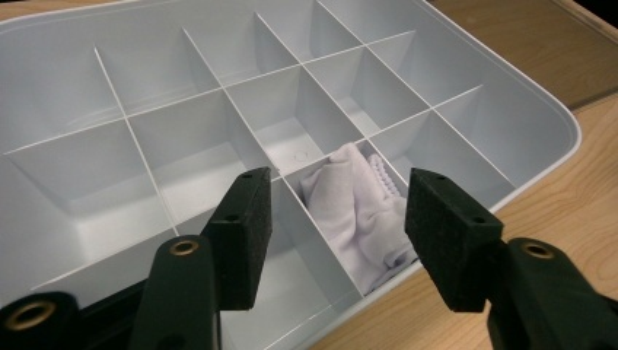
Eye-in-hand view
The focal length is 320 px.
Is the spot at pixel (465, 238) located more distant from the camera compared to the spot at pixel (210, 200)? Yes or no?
No
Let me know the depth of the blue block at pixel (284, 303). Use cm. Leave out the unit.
Can't see any blue block
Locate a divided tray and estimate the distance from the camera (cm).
(510, 102), 27.8 cm
